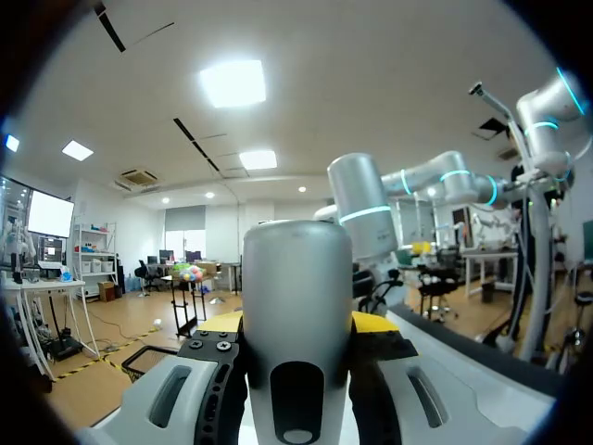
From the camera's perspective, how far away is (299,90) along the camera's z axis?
1721mm

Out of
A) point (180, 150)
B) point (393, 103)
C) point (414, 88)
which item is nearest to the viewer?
point (414, 88)

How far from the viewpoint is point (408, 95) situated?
1652 millimetres

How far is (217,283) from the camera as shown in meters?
4.75

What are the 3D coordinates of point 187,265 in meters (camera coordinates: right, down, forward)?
(-1.380, 0.442, 2.081)

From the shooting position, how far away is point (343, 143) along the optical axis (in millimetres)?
2889

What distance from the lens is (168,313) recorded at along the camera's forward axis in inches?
99.20

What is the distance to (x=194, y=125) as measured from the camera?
79.42 inches

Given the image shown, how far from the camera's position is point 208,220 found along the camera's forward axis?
4.89 meters

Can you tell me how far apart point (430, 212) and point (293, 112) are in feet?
14.53

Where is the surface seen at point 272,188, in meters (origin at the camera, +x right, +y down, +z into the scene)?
(-0.683, -0.985, 4.665)

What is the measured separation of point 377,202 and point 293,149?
3.05 metres

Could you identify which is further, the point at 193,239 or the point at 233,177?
the point at 193,239

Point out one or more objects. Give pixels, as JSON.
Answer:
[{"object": "smooth grey cylindrical probe", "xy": [296, 277]}]

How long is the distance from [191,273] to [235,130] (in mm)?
1907

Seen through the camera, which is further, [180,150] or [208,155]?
[208,155]

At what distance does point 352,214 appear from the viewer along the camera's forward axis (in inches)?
12.70

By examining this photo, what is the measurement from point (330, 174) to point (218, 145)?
2879mm
